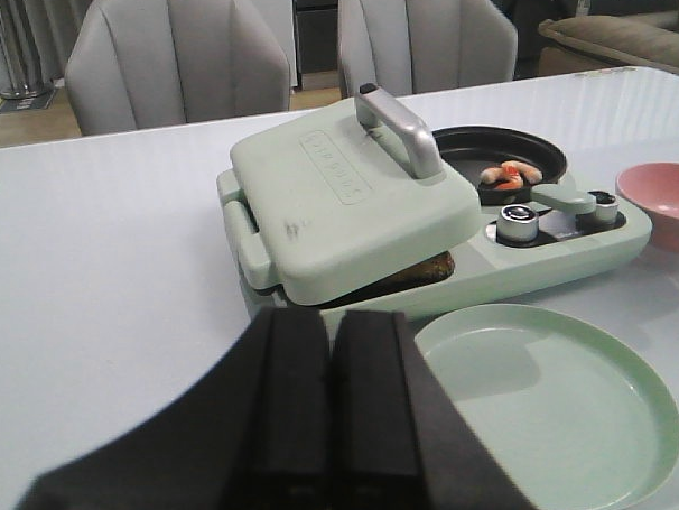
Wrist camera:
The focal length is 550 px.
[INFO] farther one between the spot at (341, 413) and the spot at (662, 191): the spot at (662, 191)
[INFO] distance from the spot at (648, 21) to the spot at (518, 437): 203.9 centimeters
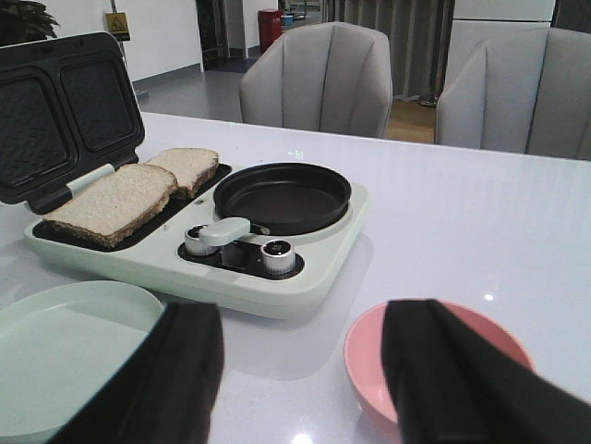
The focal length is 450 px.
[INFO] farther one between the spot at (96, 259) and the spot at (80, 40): the spot at (80, 40)
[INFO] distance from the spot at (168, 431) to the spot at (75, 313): 45.0 centimeters
